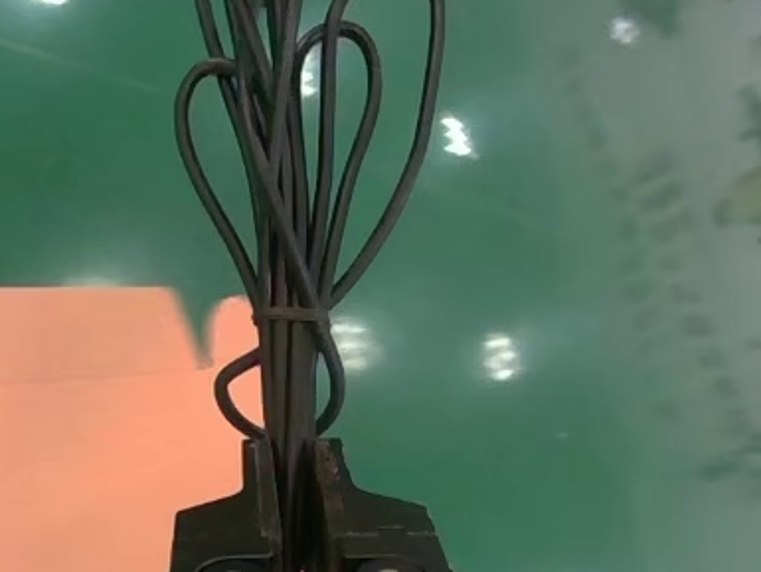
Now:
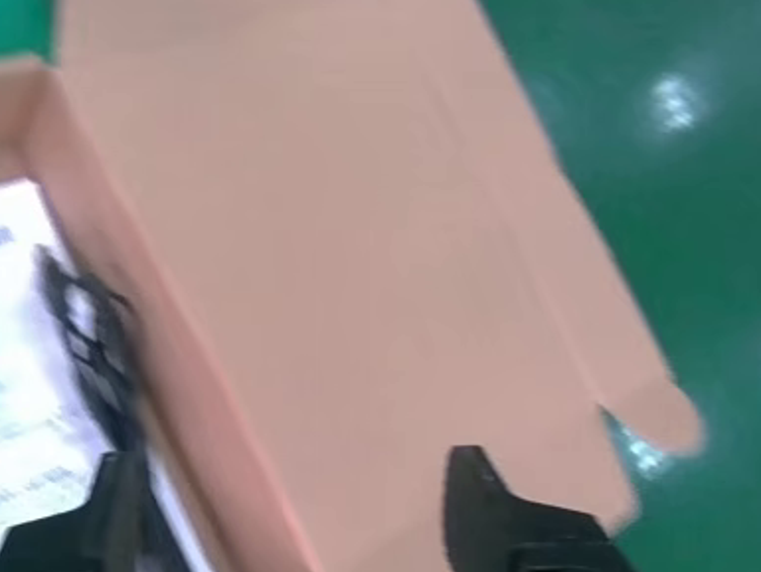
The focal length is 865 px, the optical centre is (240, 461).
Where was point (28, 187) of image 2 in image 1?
out of view
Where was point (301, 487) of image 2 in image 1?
out of view
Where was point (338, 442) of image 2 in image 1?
out of view
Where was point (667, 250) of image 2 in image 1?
out of view
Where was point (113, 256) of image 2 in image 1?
out of view
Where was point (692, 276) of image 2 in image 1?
out of view
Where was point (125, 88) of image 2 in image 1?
out of view
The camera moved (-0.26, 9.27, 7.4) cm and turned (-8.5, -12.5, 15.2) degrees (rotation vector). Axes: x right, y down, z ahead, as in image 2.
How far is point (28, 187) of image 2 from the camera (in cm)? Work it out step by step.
Match in image 1: out of view, so can't triangulate
Estimated depth ≈ 37.5 cm
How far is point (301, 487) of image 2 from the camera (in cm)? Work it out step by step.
Match in image 1: out of view, so can't triangulate
Estimated depth ≈ 33.8 cm
